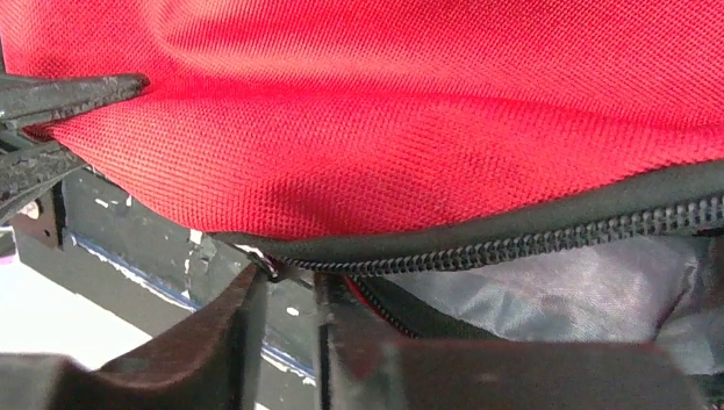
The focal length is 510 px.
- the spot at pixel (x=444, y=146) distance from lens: 4.1 in
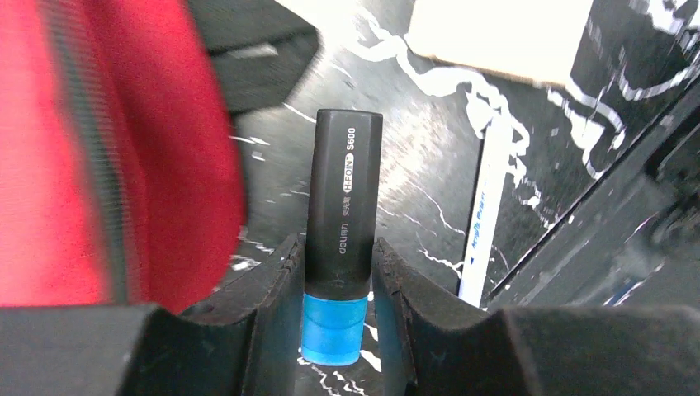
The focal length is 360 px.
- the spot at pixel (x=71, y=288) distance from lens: 3.8 in
